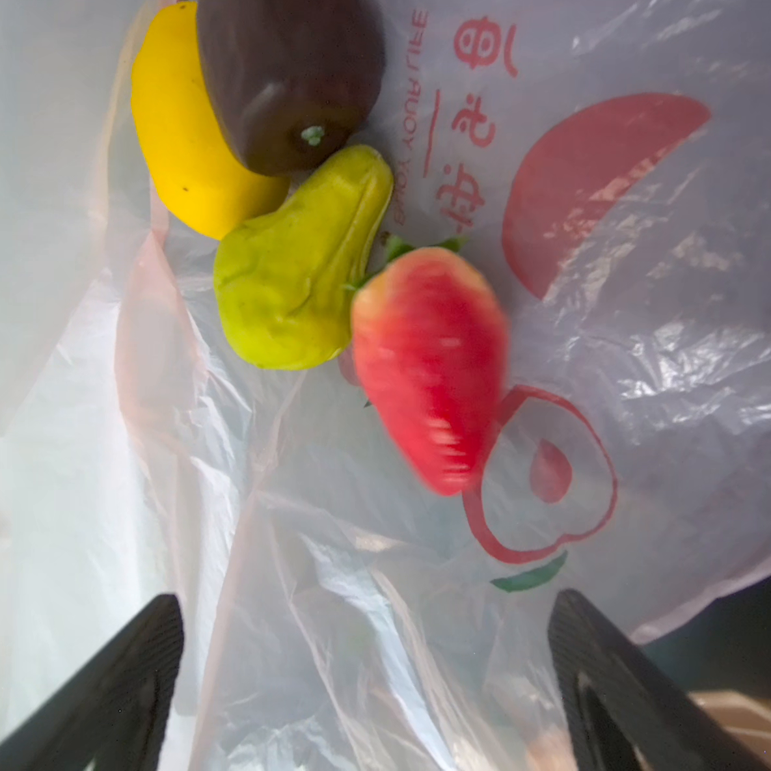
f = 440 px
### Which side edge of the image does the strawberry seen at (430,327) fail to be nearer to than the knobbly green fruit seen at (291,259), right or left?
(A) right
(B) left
(B)

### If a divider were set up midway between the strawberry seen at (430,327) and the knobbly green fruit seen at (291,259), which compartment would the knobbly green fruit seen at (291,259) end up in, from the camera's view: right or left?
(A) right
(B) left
(B)

